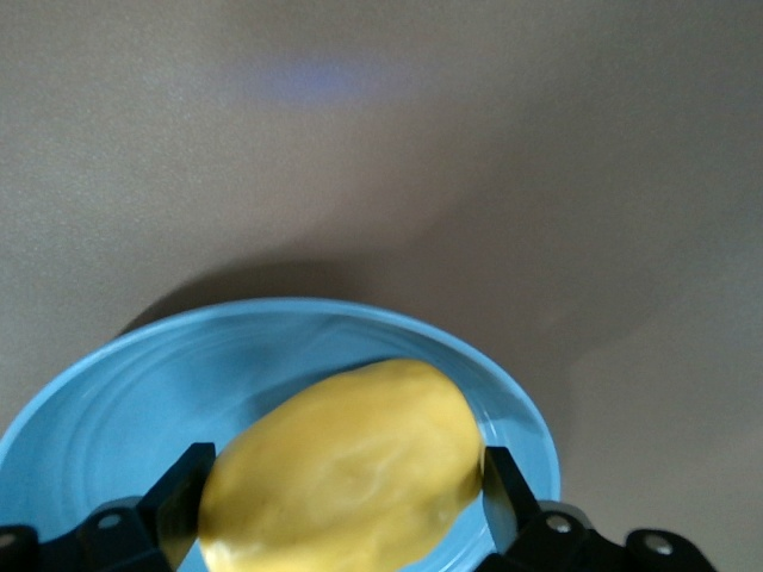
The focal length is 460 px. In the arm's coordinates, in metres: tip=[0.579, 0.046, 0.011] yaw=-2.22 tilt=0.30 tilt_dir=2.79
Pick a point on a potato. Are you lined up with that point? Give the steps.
Potato: at (346, 478)
Where the gripper would land: (354, 455)
Gap right in the image ~ -0.003 m
Gap up in the image ~ 0.020 m (as if seen from straight overhead; perspective puts the point's pixel below the landing spot)
Image right, in the arm's axes = (cos(yaw), sin(yaw)) = (cos(-2.22), sin(-2.22)) = (-0.605, -0.797)
Image up, in the arm's axes = (-sin(yaw), cos(yaw)) = (0.797, -0.605)
Move = gap right * image right + gap up * image up = -0.003 * (-0.605, -0.797) + 0.020 * (0.797, -0.605) = (0.018, -0.010) m
New position = tip + move = (0.579, 0.046) + (0.018, -0.010) = (0.597, 0.036) m
Distance to move = sqrt(0.018**2 + (-0.010)**2) = 0.021 m
Lined up (within 0.02 m)? 0.021 >= 0.02, so no
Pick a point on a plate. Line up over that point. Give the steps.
Plate: at (179, 381)
Where the gripper would land: (354, 455)
Gap right in the image ~ -0.057 m
Gap up in the image ~ 0.031 m
Image right, in the arm's axes = (cos(yaw), sin(yaw)) = (cos(-2.22), sin(-2.22)) = (-0.605, -0.797)
Image up, in the arm's axes = (-sin(yaw), cos(yaw)) = (0.797, -0.605)
Move = gap right * image right + gap up * image up = -0.057 * (-0.605, -0.797) + 0.031 * (0.797, -0.605) = (0.059, 0.027) m
New position = tip + move = (0.579, 0.046) + (0.059, 0.027) = (0.638, 0.073) m
Distance to move = sqrt(0.059**2 + 0.027**2) = 0.065 m
Already lined up (within 0.02 m)? 0.065 >= 0.02, so no
